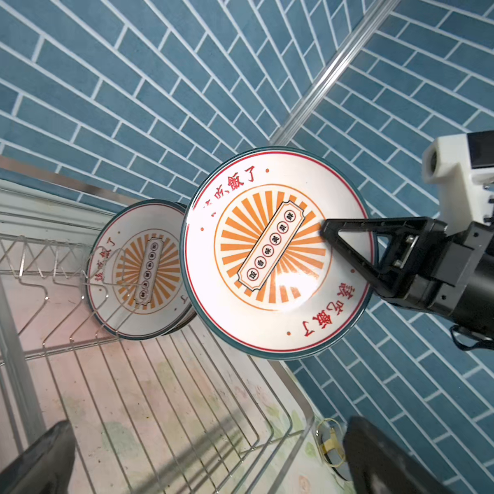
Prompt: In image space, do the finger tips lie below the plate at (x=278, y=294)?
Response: Yes.

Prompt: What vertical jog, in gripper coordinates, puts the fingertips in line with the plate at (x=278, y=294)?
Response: For the arm to point straight at the plate at (x=278, y=294), its up/down shift in the tool frame is 45 millimeters down.

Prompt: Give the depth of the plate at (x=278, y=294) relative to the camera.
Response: I'd say 255 millimeters.

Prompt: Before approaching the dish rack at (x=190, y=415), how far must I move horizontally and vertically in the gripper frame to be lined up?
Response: Move the gripper 21 millimeters to the left and 247 millimeters down.

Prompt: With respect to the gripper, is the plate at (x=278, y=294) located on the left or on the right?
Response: That's right.

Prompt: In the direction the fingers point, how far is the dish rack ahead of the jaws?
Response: 194 millimeters.

